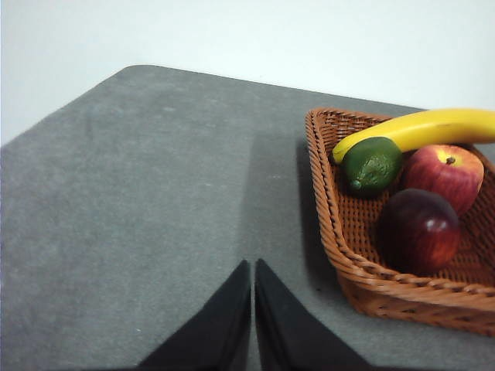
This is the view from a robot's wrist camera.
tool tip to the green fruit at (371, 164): 25.6 centimetres
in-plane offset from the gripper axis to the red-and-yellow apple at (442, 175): right by 16.8 centimetres / down by 3.0 centimetres
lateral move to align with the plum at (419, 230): right by 12.2 centimetres
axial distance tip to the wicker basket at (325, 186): 16.2 centimetres
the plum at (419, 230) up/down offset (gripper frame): down by 5.2 centimetres
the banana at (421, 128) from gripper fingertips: 35.0 centimetres
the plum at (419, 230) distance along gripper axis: 12.8 centimetres
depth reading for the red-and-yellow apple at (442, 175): 31.5 centimetres
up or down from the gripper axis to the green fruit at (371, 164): down
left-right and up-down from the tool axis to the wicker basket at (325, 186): right by 5.7 centimetres / down by 3.0 centimetres
